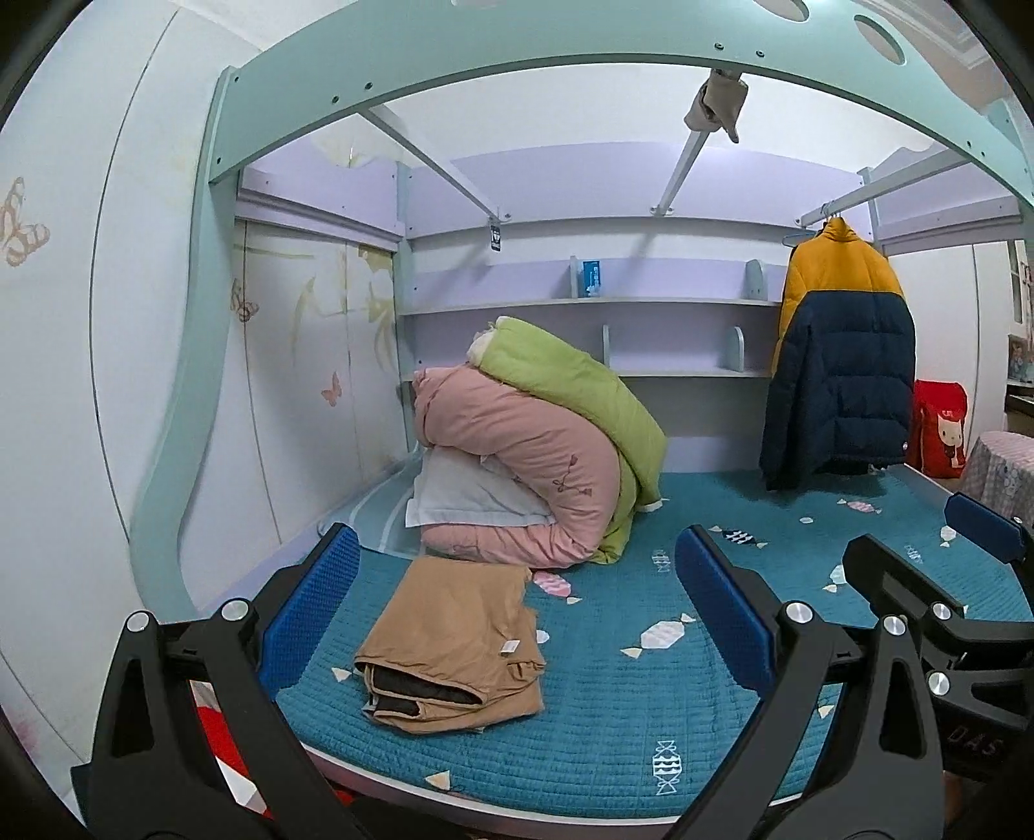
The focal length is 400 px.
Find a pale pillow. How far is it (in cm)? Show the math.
Pixel: (466, 498)
Edges: (478, 457), (479, 525)
Apparent span = √((479 − 478)² + (525 − 457)²) = 68 px
Physical span ≈ 16.5 cm
Distance = focal length × physical span / apparent span = 400 × 16.5 / 68 = 97.1 cm
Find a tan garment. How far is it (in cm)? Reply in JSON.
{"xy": [453, 647], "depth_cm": 49.4}
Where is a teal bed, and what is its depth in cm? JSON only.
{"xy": [614, 711], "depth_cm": 47.4}
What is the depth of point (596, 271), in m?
1.213
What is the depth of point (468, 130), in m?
1.226
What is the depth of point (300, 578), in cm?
8.4
